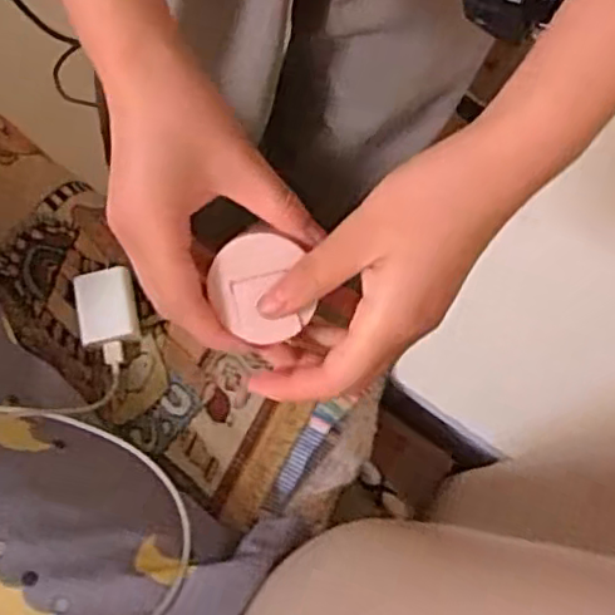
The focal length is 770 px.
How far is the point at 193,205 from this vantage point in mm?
323

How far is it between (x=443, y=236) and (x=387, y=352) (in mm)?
53

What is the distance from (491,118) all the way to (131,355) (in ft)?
1.285

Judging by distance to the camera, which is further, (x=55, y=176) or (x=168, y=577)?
(x=55, y=176)

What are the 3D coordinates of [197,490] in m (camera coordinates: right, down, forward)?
(-0.081, 0.134, 0.568)

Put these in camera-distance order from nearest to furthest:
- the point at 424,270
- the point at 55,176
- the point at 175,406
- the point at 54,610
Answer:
the point at 424,270 < the point at 54,610 < the point at 175,406 < the point at 55,176

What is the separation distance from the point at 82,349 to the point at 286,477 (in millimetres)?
195

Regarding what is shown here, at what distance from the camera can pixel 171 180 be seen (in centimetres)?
31.8

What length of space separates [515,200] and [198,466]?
0.352m

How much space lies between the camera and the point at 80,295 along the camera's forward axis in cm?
60.7

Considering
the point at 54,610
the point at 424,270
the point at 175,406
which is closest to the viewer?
the point at 424,270

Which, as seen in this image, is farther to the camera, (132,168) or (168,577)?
(168,577)

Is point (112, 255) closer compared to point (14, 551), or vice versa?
point (14, 551)

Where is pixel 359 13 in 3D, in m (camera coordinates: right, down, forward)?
(0.040, -0.228, 0.590)

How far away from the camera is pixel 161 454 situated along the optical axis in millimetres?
579

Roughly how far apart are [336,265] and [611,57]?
126 mm

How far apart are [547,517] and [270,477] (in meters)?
0.291

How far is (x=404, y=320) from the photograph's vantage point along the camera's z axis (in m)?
0.315

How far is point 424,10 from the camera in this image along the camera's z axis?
58.7cm

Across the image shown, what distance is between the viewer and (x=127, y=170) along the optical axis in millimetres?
320

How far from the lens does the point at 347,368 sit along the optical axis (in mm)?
322

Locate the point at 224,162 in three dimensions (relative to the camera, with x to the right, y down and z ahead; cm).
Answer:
(-3.5, -6.2, 32.2)

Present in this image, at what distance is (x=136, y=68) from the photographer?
0.306 meters
